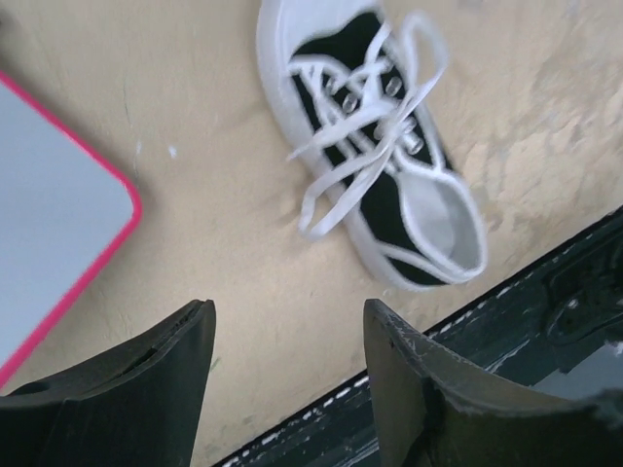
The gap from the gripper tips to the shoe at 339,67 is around 19 centimeters.
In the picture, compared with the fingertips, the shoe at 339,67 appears higher.
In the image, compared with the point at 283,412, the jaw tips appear higher.
